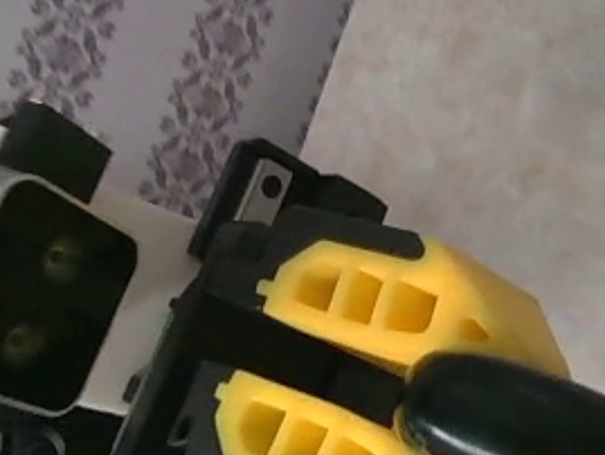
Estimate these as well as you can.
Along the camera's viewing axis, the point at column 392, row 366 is 18.8 cm out.
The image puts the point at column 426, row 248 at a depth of 17.8 cm.
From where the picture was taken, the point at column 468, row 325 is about 16.7 cm away.
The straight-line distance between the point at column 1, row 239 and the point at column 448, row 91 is 49.6 cm.
